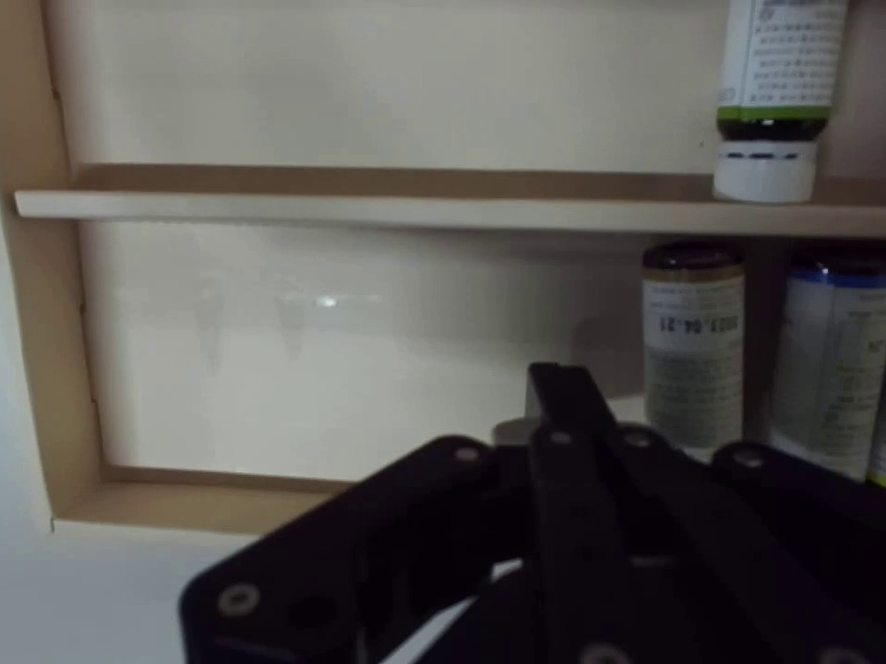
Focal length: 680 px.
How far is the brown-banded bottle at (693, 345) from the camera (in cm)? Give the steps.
Actual size ≈ 2.4 cm
Edges: (644, 346), (743, 345)
Size in the image = √((743 - 644)² + (346 - 345)²) = 99 px
Depth = focal length × actual size / size in the image = 680 × 2.4 / 99 = 16.5 cm
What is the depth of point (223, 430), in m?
0.21
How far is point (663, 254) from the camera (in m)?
0.17
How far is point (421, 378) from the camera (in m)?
0.20
